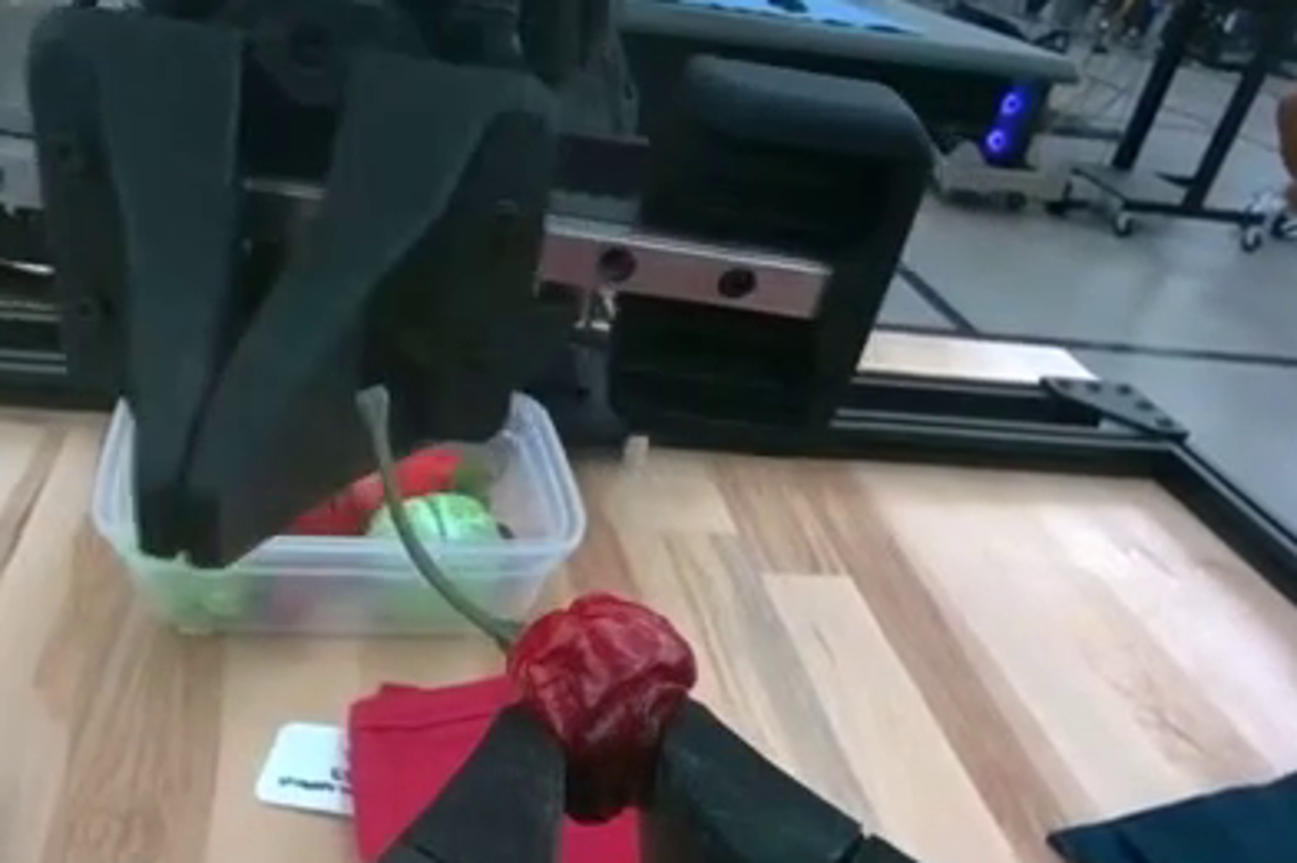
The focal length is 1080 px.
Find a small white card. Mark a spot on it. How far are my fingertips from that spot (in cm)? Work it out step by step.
Where the fingertips would meet: pixel (597, 736), depth ≈ 10.9 cm
Small white card: pixel (312, 768), depth ≈ 34.6 cm
Ahead = object depth - fingertip depth = 34.6 - 10.9 = 23.7 cm
Right of the fingertips ≈ -6.9 cm
Down from the fingertips ≈ 5.1 cm
Total distance = sqrt(ahead^2 + right^2 + down^2) = sqrt(23.7^2 + (-6.9)^2 + 5.1^2) = 25.2 cm
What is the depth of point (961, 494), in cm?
56.0
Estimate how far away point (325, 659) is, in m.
0.391
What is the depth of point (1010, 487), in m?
0.574
